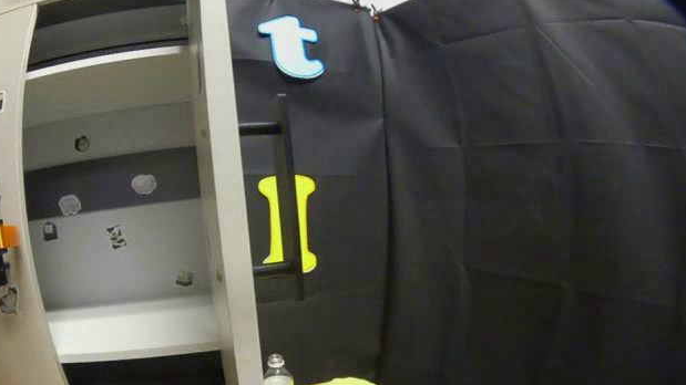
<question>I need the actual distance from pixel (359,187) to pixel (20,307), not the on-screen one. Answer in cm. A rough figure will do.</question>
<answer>Roughly 80 cm</answer>
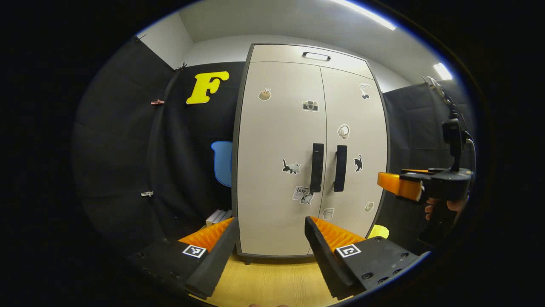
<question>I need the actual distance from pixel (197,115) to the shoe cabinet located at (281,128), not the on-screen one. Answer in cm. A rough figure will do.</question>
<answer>Roughly 66 cm</answer>
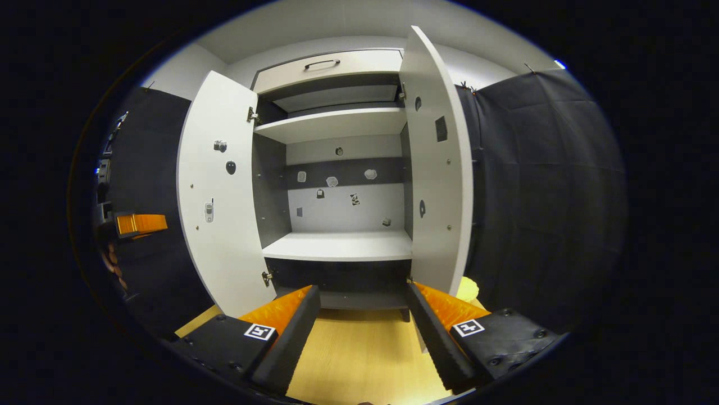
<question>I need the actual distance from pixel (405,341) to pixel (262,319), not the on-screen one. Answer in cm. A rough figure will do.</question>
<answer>Roughly 61 cm</answer>
